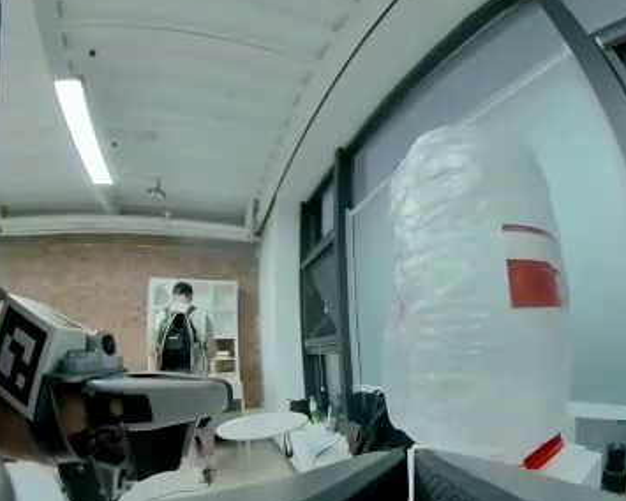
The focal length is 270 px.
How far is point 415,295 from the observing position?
0.33 m

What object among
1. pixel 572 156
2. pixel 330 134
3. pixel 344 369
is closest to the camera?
pixel 572 156

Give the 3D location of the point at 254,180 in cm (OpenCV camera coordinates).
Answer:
(-74.1, -87.3, 357.1)

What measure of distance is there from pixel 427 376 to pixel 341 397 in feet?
6.70

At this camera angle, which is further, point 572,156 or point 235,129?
point 235,129

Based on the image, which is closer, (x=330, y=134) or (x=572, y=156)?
(x=572, y=156)

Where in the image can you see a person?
(182,327)

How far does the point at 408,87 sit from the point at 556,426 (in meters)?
2.04

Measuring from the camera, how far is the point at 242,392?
3380mm

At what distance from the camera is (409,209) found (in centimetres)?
37.6

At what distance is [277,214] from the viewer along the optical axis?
3354mm

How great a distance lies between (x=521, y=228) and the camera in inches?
10.69

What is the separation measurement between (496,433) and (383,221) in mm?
1595

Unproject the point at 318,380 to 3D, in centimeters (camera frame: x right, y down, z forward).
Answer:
(-0.4, 126.2, 248.4)

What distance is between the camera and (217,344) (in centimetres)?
355.9

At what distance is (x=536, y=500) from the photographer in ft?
0.10

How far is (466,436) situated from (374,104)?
7.261 ft

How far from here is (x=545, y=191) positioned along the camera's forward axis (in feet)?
0.96
